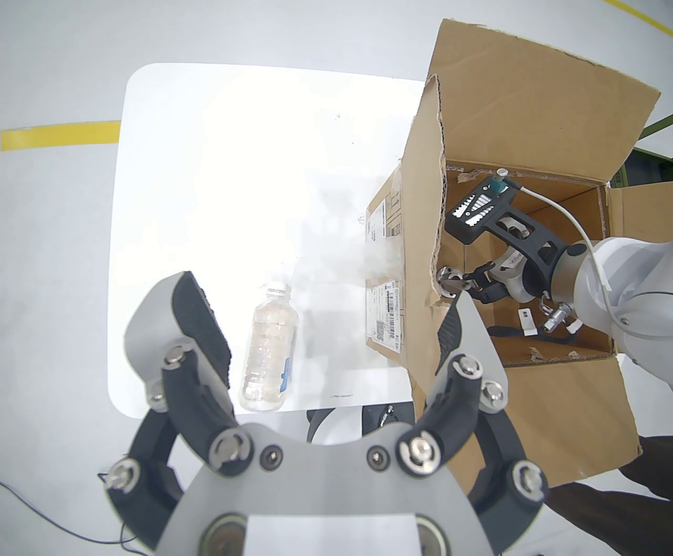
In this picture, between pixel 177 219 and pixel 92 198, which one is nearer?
pixel 177 219

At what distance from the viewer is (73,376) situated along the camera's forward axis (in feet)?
2.850

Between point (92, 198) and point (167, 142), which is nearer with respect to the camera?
point (167, 142)

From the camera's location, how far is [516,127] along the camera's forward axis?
266mm

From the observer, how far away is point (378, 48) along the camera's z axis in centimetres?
118.7

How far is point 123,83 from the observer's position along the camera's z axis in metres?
0.989

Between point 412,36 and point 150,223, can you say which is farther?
point 412,36

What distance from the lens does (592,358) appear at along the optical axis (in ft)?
0.954

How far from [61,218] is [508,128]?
1397 mm

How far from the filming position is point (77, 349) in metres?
0.878

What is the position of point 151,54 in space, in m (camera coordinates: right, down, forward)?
(-0.783, -1.005, 1.020)

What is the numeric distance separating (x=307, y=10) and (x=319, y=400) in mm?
1706

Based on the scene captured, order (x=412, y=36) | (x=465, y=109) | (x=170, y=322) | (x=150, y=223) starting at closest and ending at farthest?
(x=170, y=322), (x=465, y=109), (x=150, y=223), (x=412, y=36)

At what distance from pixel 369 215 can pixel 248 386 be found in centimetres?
31.5

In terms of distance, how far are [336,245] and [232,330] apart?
219 millimetres

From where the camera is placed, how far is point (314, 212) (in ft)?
1.416

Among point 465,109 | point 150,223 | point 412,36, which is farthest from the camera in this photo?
point 412,36

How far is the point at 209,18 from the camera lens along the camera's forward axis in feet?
3.532

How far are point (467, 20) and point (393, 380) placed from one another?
1988mm

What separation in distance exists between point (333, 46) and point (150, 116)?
3.858 ft

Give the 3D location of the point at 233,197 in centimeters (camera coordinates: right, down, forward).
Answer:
(-15.6, -14.0, 41.4)

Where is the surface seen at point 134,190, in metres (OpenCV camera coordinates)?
(-0.312, -0.145, 0.390)

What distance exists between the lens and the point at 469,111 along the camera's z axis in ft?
0.832
